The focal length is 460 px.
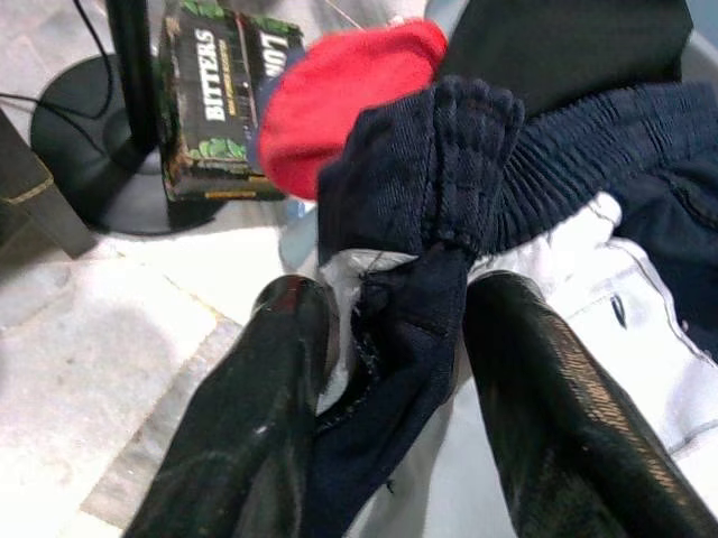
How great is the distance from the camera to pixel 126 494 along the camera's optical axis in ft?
2.00

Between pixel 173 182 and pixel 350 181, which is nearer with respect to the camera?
pixel 350 181

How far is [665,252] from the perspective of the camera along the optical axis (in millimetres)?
127

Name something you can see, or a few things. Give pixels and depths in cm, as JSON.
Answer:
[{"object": "red cloth", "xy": [347, 90], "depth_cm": 18.2}]

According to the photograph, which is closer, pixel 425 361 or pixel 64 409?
pixel 425 361

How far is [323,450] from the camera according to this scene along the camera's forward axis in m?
0.09

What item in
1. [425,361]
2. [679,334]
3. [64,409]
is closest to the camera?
[425,361]

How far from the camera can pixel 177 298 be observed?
0.68m

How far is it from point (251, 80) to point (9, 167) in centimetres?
31.9

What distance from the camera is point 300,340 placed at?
71mm

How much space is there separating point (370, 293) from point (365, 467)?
0.03m

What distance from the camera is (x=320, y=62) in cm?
18.7

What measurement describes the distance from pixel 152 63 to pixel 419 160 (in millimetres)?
562

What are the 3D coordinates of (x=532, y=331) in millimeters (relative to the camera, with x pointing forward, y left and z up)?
(72, -27, -10)

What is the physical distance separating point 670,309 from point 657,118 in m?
0.06

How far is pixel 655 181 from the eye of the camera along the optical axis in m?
0.13

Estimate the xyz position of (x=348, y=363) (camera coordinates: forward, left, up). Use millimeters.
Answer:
(92, 3, -19)

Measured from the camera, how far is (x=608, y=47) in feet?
0.53
